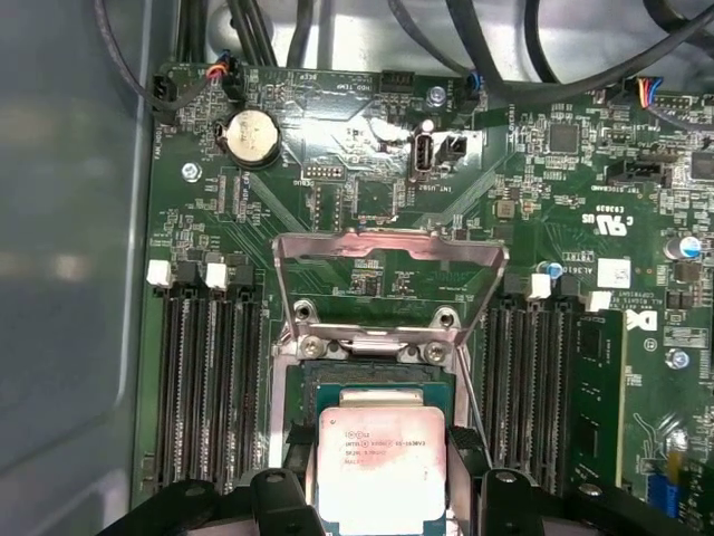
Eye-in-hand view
**Question:** the round coin battery near (247,139) further than 3 inches from cam
Return a boolean.
**Answer:** true

**Question:** In terms of distance from the camera, does the board near (335,190) exceed the spot at pixel (411,22)? Return a boolean.
**Answer:** true

**Question:** i need the depth for the spot at pixel (71,208)
Give it in inches.
**Answer:** 5 inches

**Question:** The socket near (359,372) vs the spot at pixel (280,17): is the first one farther from the camera? Return a boolean.
**Answer:** false

**Question:** Tell me the distance from the camera to the metal bracket near (385,245). Give it in inches.
**Answer:** 7 inches

